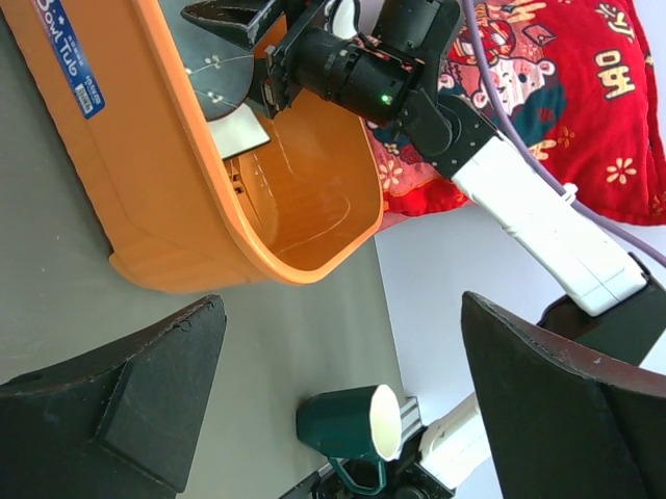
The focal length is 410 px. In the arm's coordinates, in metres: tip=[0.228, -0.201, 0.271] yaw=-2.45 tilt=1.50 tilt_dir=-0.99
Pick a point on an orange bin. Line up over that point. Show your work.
Orange bin: at (195, 222)
Spot straight below the gripper: (5, 386)
Offset right in the image ≈ 0.018 m
Offset up in the image ≈ 0.093 m
Image right, in the arm's axes = (cos(yaw), sin(yaw)) = (cos(-2.45), sin(-2.45)) = (-0.770, -0.638)
Image up, in the arm's axes = (-sin(yaw), cos(yaw)) = (0.638, -0.770)
Move = offset right × image right + offset up × image up = 0.018 × (-0.770, -0.638) + 0.093 × (0.638, -0.770) = (0.045, -0.083) m
Goal = tip + move = (0.228, -0.201) + (0.045, -0.083) = (0.273, -0.284) m
Distance to move = √(0.045² + (-0.083)²) = 0.094 m
Lined up already (within 0.02 m)? 0.094 ≥ 0.02, so no
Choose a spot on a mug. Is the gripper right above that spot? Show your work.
Mug: at (355, 423)
Spot straight below the gripper: (5, 386)
Offset right in the image ≈ 0.311 m
Offset up in the image ≈ 0.016 m, ignoring height (the point only appears below the landing spot because of the viewpoint)
Image right, in the arm's axes = (cos(yaw), sin(yaw)) = (cos(-2.45), sin(-2.45)) = (-0.770, -0.638)
Image up, in the arm's axes = (-sin(yaw), cos(yaw)) = (0.638, -0.770)
Move = offset right × image right + offset up × image up = 0.311 × (-0.770, -0.638) + 0.016 × (0.638, -0.770) = (-0.229, -0.211) m
Goal = tip + move = (0.228, -0.201) + (-0.229, -0.211) = (-0.001, -0.412) m
Distance to move = √((-0.229)² + (-0.211)²) = 0.311 m
Lined up (within 0.02 m)? 0.311 ≥ 0.02, so no
